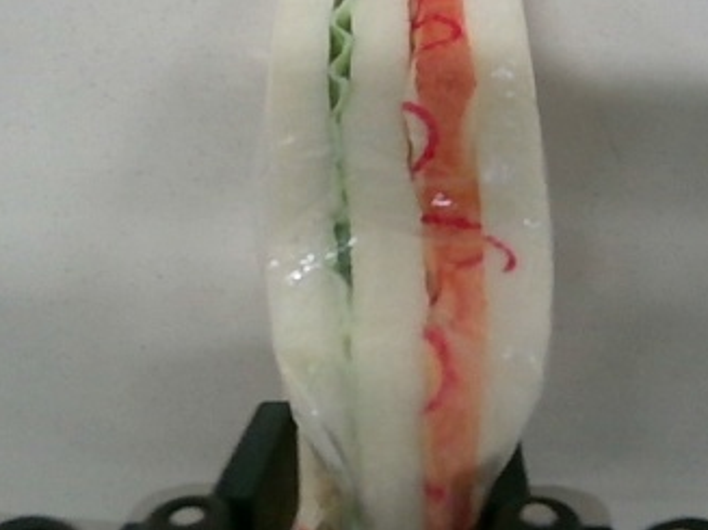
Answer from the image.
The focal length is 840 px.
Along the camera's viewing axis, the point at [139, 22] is 20 centimetres out.
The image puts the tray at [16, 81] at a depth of 21 centimetres.
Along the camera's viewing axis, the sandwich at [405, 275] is 13 centimetres out.
